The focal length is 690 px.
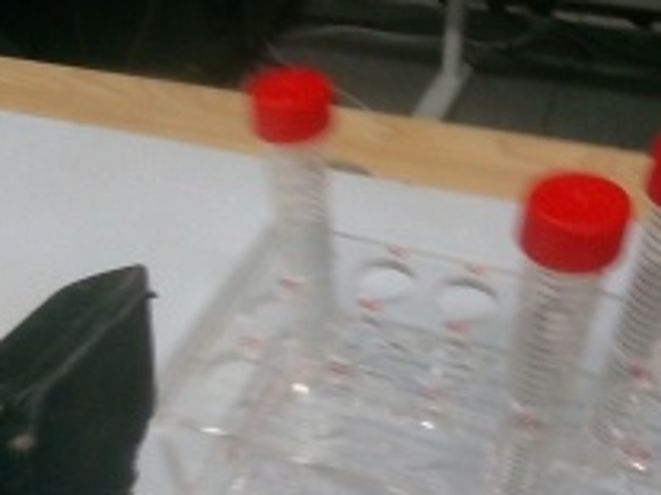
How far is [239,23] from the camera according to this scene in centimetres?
169.7

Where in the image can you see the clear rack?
(421, 474)

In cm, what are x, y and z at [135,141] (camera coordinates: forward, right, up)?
(39.7, -11.1, 6.0)

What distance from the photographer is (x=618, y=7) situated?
1.909m

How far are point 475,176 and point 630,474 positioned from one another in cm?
26.1

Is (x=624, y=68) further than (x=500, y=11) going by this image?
No

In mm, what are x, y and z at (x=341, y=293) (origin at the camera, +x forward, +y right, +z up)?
(201, 3, -13)

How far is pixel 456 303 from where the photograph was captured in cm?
19.5

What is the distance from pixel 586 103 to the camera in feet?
5.395

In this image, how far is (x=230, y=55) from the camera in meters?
1.756

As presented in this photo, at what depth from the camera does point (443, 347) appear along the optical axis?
0.608 ft

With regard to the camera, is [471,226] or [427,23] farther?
[427,23]

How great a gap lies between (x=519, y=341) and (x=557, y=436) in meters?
0.026

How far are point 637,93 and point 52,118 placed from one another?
1.551m

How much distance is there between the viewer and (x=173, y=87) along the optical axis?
492mm

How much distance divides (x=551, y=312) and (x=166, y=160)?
28.2cm

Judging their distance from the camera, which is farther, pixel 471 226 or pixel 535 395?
pixel 471 226

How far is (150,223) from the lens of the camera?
33.8cm
